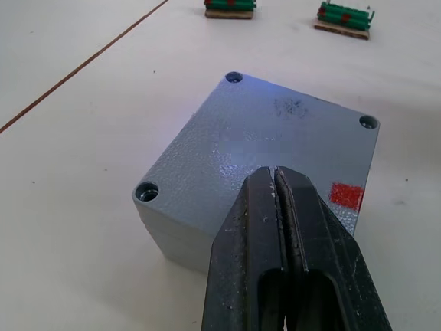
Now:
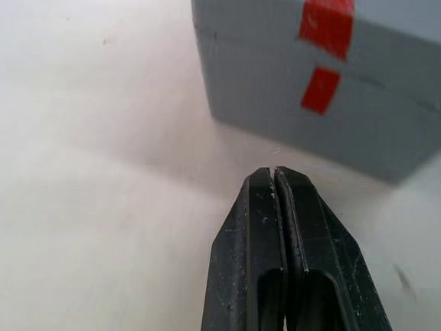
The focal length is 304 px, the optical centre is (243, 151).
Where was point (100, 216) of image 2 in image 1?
out of view
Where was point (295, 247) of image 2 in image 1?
on the gripper
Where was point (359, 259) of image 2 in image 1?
on the gripper
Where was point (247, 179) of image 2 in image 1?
on the gripper
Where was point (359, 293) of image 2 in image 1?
on the gripper
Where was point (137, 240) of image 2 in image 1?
out of view
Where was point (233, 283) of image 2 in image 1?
on the gripper
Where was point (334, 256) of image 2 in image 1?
on the gripper
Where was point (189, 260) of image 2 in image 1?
out of view
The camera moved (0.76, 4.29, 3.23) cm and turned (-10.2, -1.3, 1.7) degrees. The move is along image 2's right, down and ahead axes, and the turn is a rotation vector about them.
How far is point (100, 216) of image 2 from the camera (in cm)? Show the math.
Same point in image 1: out of view, so can't triangulate
Depth by eye ≈ 9.3 cm
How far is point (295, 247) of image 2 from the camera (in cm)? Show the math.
Same point in image 1: it moves with the camera, so can't triangulate
Depth by eye ≈ 6.2 cm
